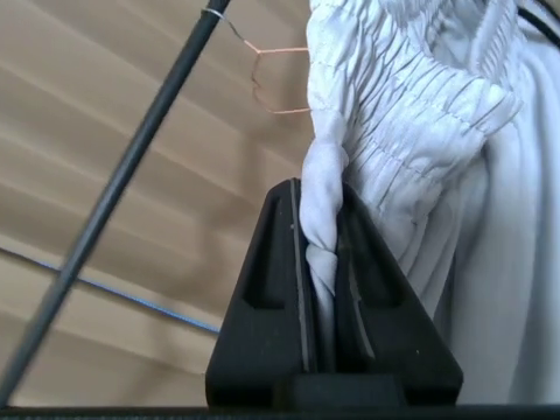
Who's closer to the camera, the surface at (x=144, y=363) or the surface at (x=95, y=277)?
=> the surface at (x=95, y=277)
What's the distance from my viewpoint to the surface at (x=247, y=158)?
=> about 77.7 cm
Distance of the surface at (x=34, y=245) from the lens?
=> about 62.7 cm
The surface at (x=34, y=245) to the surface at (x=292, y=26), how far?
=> about 62.2 cm
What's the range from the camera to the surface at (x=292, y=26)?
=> about 77.2 cm
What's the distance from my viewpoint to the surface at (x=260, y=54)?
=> about 75.9 cm
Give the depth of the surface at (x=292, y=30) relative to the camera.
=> about 77.3 cm
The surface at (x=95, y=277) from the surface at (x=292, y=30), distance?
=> about 60.0 cm
